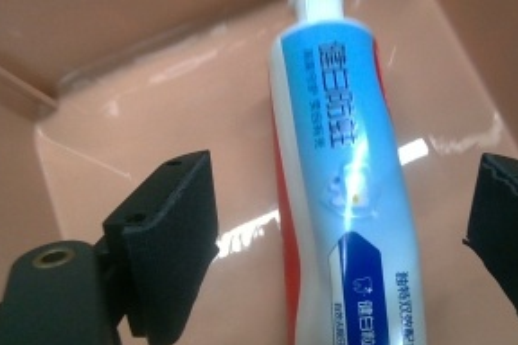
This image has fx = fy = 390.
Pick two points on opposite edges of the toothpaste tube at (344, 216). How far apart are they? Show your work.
Actual size: about 3.8 cm
Endpoints: (281, 220), (411, 212)
Apparent size = sqrt((411 - 281)^2 + (220 - 212)^2) = 130 px
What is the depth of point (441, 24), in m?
0.158
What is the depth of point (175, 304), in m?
0.086
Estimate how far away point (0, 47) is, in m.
0.139
